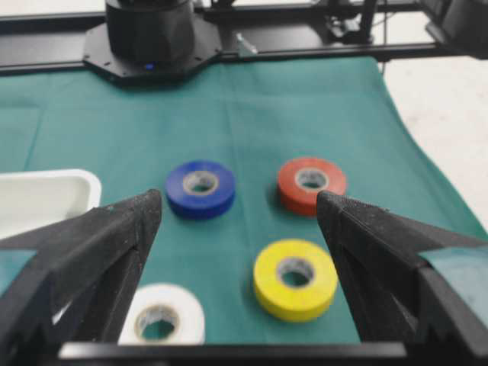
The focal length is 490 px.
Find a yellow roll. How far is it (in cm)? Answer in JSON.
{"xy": [267, 286], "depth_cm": 41.8}
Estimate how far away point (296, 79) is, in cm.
71.0
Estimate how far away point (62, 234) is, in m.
0.111
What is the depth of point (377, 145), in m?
0.602
